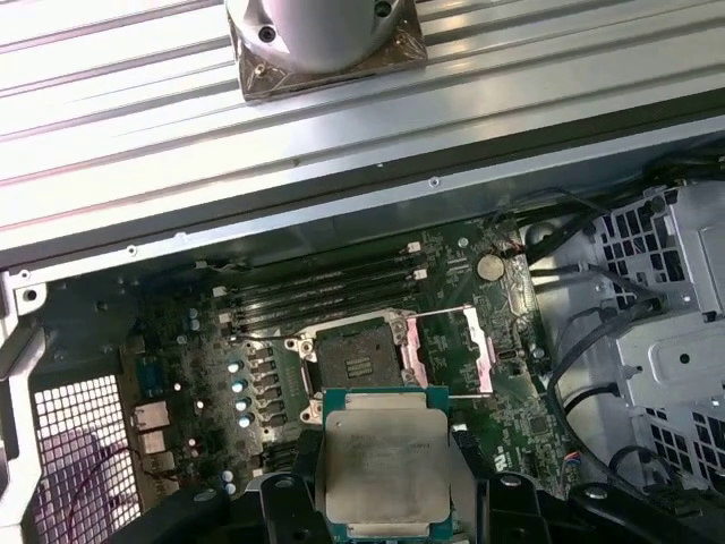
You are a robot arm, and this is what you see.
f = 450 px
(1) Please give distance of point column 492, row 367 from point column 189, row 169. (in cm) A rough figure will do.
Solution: Close to 29 centimeters.
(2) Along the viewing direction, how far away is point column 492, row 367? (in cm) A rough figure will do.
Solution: 34 centimeters or so.
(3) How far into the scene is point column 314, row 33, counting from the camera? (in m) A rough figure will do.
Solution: Estimated at 0.33 meters.
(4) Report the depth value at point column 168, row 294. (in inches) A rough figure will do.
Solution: Approximately 14 inches.
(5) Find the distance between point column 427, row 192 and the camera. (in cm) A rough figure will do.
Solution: About 20 centimeters from the camera.
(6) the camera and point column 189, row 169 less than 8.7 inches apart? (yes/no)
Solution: No
